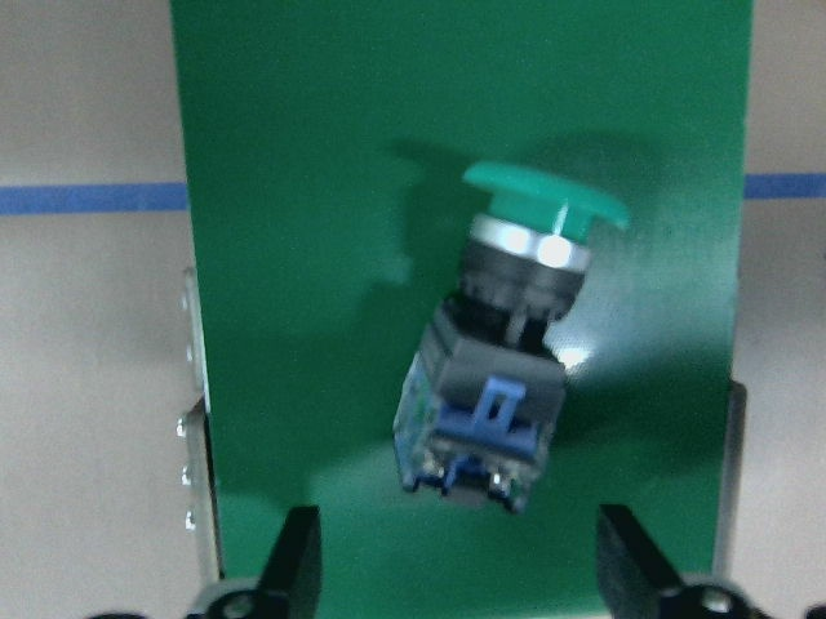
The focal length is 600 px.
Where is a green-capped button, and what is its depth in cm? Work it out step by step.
Pixel: (546, 203)
Opposite edges: (536, 230), (553, 175)
Size in the image = √((553 - 536)² + (230 - 175)²) = 58 px
Actual size ≈ 1.3 cm
Depth = focal length · actual size / size in the image = 600 · 1.3 / 58 = 13.4 cm
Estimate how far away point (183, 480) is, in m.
0.237
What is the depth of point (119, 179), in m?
0.215
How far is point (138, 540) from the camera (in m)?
0.239
